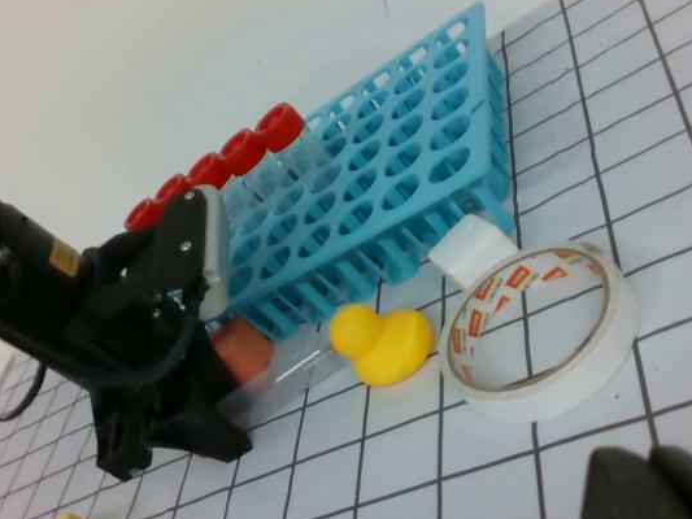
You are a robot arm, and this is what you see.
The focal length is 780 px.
Estimate the distance from the camera to the tape roll at (538, 336).
Answer:
34.3 centimeters.
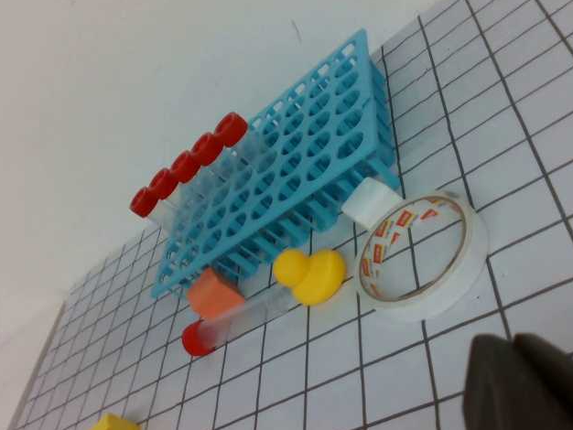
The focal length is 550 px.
Estimate the distance from the camera to pixel (536, 194).
Answer:
31.4 centimeters.
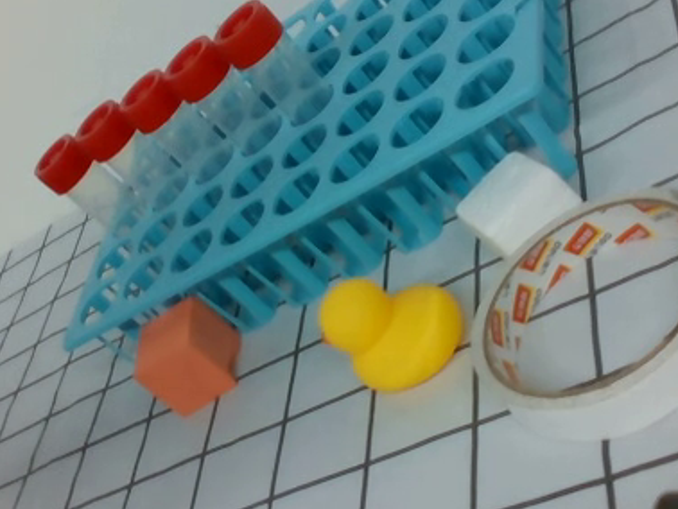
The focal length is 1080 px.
Estimate the distance from the camera to the duck at (390, 332).
Answer:
36.9 centimeters.
